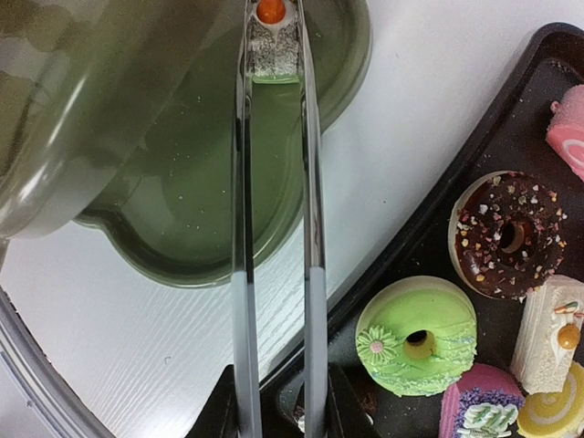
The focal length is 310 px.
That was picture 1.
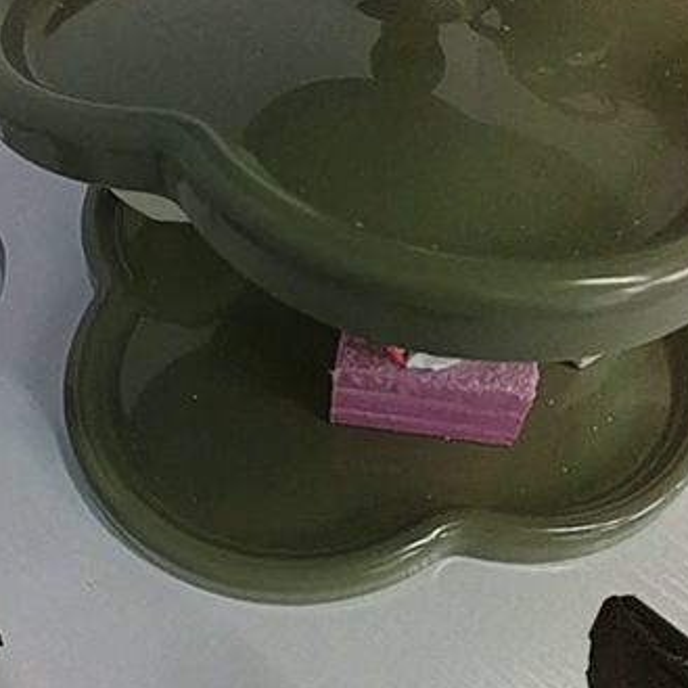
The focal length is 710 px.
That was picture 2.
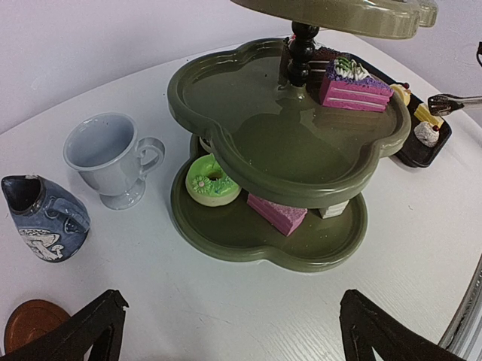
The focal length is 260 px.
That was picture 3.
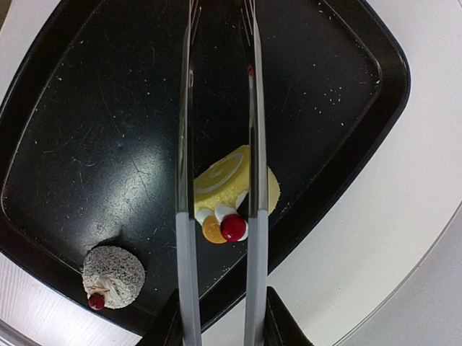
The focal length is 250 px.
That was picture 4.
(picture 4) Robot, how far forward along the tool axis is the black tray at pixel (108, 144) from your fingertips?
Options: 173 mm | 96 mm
96 mm
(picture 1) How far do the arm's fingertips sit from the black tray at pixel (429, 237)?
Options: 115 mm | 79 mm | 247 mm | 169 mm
115 mm
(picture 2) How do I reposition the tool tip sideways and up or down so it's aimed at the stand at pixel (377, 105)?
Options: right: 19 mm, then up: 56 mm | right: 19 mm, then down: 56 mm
right: 19 mm, then up: 56 mm
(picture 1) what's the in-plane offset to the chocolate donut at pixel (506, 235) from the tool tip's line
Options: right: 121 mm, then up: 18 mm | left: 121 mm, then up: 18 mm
right: 121 mm, then up: 18 mm
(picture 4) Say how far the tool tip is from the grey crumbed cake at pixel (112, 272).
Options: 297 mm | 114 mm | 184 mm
114 mm
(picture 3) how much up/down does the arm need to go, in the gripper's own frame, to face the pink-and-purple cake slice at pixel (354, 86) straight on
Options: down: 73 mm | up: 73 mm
up: 73 mm
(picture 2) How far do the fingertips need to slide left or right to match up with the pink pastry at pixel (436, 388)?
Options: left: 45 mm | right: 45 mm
right: 45 mm
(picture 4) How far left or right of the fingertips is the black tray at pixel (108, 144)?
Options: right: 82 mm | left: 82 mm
left: 82 mm
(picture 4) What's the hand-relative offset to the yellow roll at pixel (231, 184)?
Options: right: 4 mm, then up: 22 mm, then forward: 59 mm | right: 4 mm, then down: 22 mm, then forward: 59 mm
right: 4 mm, then up: 22 mm, then forward: 59 mm
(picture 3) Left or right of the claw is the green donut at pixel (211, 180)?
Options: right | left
left
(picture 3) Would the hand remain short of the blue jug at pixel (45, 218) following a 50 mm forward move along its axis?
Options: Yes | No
Yes
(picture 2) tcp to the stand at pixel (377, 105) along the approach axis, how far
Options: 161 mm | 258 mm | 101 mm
101 mm
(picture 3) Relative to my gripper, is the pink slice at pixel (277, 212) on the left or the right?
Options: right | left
right
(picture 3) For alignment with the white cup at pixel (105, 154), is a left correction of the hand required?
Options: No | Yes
Yes
